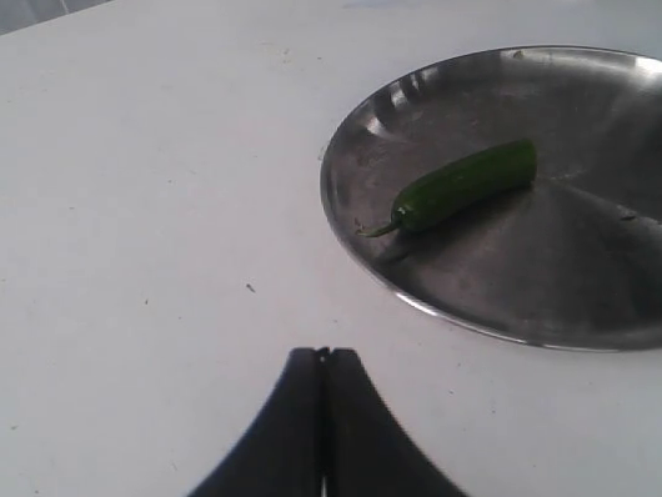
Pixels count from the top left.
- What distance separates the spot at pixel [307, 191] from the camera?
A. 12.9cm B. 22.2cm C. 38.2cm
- C
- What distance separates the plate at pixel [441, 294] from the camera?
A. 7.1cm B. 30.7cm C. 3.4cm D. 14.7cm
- B
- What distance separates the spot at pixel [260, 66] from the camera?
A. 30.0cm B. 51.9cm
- B
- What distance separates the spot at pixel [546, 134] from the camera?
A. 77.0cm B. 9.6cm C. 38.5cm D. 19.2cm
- C
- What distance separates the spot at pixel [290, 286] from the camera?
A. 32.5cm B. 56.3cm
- A
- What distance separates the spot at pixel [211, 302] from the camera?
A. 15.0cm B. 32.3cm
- B
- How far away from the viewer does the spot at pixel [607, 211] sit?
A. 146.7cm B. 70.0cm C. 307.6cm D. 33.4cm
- D
